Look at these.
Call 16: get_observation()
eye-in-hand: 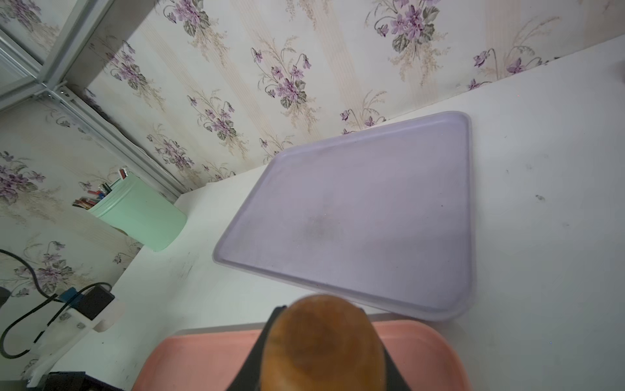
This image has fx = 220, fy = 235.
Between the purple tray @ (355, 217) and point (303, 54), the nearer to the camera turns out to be the purple tray @ (355, 217).
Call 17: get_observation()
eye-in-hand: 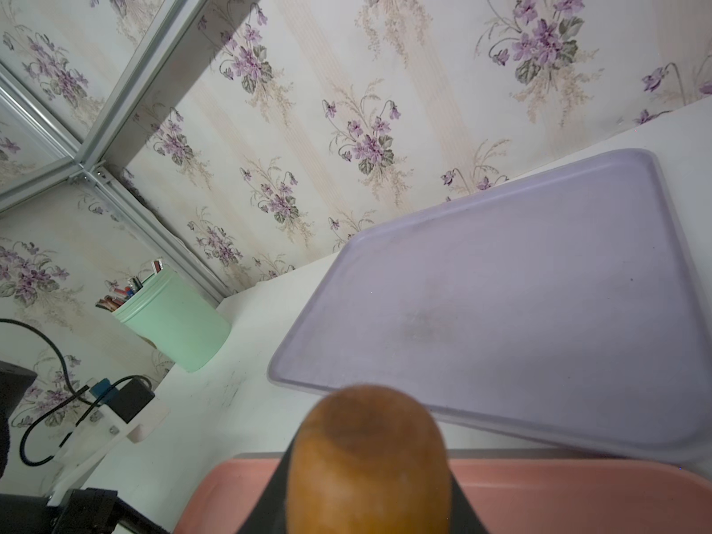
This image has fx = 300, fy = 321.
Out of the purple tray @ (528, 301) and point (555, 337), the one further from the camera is the purple tray @ (528, 301).
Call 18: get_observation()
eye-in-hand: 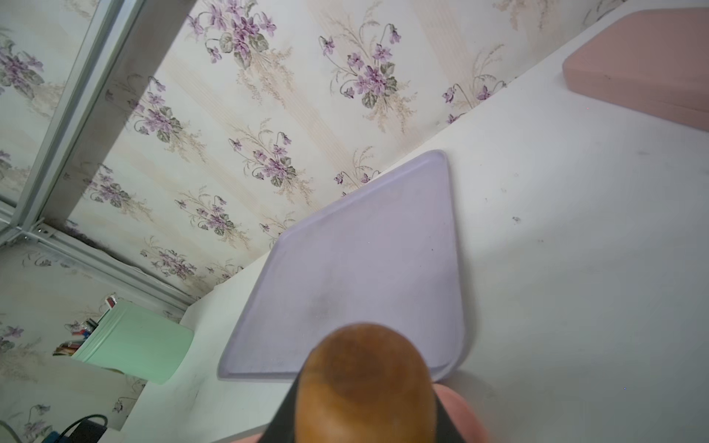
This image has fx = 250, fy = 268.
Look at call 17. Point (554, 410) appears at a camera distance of 7.0 inches.
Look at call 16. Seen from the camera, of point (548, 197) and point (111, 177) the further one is point (111, 177).
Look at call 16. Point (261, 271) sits 12.4 inches from the camera.
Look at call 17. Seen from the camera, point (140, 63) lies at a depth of 17.2 inches.
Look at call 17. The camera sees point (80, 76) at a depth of 20.9 inches.
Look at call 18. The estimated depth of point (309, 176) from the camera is 19.3 inches.
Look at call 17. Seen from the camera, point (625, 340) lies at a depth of 7.1 inches.
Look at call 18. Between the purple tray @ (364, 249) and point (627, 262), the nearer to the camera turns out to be point (627, 262).
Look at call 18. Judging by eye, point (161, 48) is 15.0 inches from the camera.
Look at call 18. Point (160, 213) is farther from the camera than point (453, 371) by 15.3 inches.
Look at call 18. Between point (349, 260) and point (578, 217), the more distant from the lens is point (349, 260).
